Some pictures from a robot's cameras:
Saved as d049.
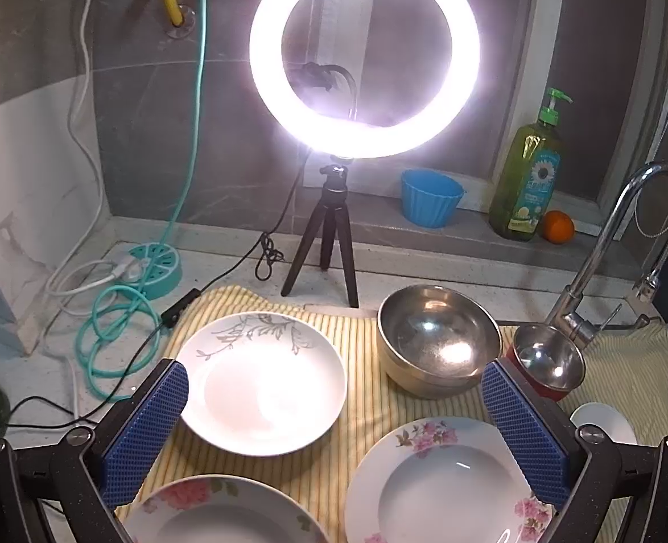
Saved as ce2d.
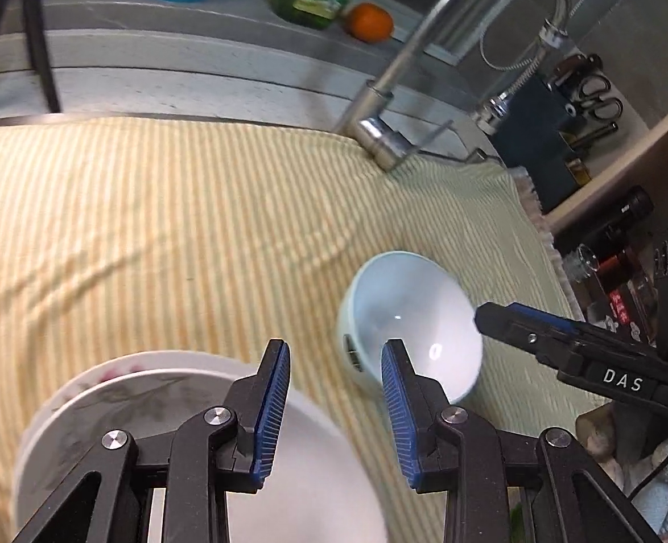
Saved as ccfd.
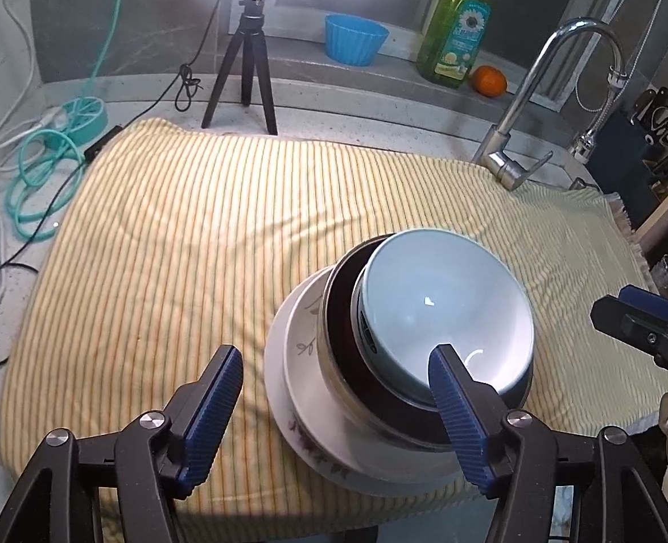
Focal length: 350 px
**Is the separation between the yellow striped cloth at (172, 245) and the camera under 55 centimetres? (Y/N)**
Y

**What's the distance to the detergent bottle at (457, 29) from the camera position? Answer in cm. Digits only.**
44.9

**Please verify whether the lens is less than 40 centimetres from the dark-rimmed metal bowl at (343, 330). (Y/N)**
Y

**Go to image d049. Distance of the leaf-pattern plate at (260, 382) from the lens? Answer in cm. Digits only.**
35.7

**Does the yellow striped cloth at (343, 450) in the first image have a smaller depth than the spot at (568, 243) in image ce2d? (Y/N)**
Y

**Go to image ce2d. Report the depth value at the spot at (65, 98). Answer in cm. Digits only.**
25.4

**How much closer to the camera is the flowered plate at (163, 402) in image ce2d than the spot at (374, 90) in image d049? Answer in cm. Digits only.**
39.7

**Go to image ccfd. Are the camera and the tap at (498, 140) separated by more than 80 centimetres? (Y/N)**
N

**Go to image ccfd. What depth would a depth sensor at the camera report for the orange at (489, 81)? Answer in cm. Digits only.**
54.5

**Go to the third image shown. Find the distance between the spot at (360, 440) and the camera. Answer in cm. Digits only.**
19.2

